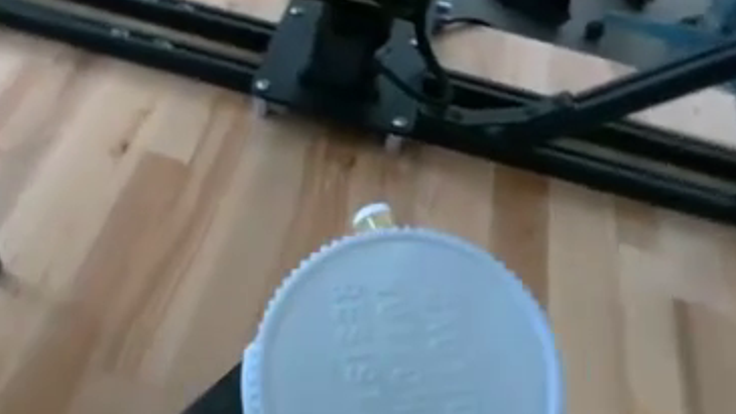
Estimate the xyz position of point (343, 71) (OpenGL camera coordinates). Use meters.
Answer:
(-0.019, 0.100, -0.498)

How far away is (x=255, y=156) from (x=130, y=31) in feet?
0.52

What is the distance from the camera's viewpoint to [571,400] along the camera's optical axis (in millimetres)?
398

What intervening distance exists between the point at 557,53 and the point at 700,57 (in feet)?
0.65

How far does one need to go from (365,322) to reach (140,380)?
32.2cm

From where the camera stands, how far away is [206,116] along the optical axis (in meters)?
0.49

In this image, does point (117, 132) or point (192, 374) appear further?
point (117, 132)

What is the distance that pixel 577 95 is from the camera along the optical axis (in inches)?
19.15

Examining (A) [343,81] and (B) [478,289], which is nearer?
(B) [478,289]

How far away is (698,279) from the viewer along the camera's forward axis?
19.20 inches

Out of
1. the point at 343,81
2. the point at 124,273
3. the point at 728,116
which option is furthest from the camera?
the point at 728,116

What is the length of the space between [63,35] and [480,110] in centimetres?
34.0

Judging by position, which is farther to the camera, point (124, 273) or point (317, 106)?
point (317, 106)

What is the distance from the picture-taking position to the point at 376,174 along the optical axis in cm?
49.0

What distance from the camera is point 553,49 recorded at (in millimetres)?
639

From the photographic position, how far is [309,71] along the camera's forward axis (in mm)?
506

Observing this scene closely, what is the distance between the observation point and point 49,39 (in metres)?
0.52

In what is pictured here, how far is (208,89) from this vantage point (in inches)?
20.23

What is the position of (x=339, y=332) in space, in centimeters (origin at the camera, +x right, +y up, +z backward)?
(-0.3, -1.1, -5.9)

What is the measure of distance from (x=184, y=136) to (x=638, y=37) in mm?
1898

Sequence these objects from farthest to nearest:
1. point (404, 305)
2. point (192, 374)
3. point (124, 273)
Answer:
1. point (124, 273)
2. point (192, 374)
3. point (404, 305)

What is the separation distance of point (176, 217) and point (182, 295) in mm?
63

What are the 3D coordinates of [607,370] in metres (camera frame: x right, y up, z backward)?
(0.150, -0.103, -0.418)
